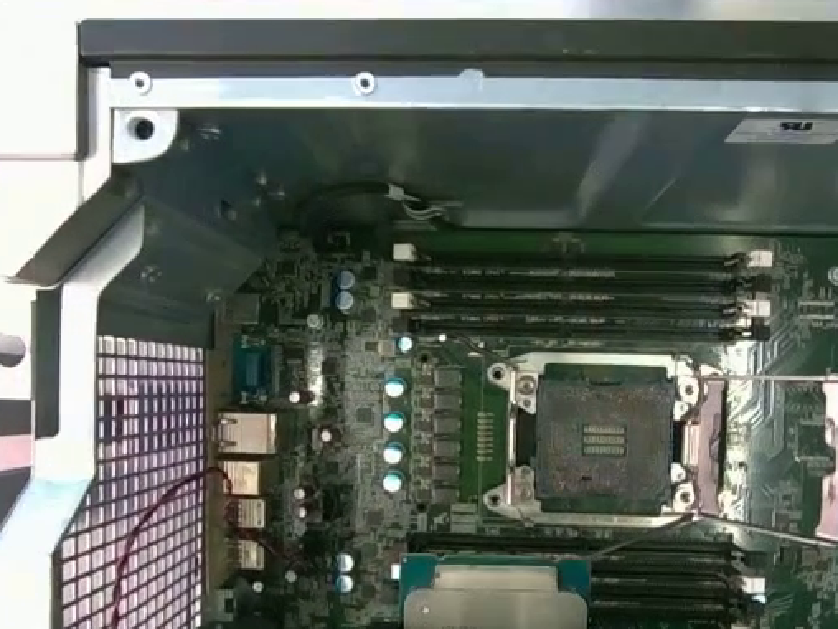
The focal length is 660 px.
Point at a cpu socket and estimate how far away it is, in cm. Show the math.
Pixel: (616, 436)
Opposite edges: (508, 436), (723, 442)
Apparent size = √((723 - 508)² + (442 - 436)²) = 215 px
Actual size ≈ 9.3 cm
Depth = focal length · actual size / apparent size = 660 · 9.3 / 215 = 28.5 cm
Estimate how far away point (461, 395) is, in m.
0.290
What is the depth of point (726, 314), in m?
0.282
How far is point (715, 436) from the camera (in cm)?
27.9
